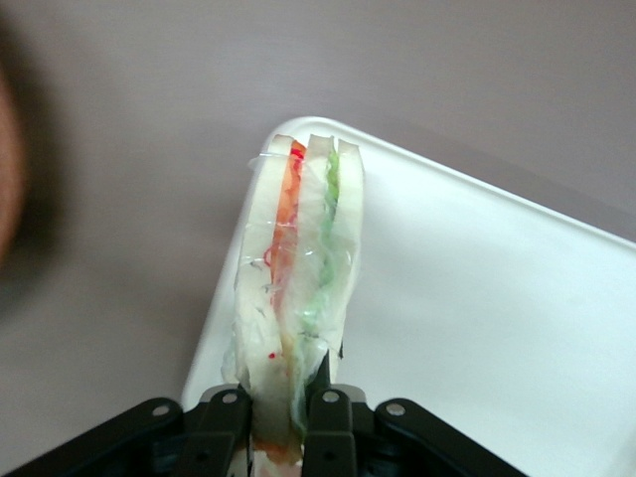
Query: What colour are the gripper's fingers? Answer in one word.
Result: Black
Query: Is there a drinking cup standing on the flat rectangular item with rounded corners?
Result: No, there is no cup standing on it.
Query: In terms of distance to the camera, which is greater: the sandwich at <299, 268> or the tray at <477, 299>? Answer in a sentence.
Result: That's the tray.
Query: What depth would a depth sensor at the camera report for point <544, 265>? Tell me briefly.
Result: Somewhere near 29.0 cm.
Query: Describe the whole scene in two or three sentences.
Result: A black gripper holds a sandwich wrapped in clear plastic, with red and green fillings between slices of white bread. Behind it, a white tray with rounded corners rests on a plain grey surface. Part of a blurry reddish-brown object shows at the left edge.
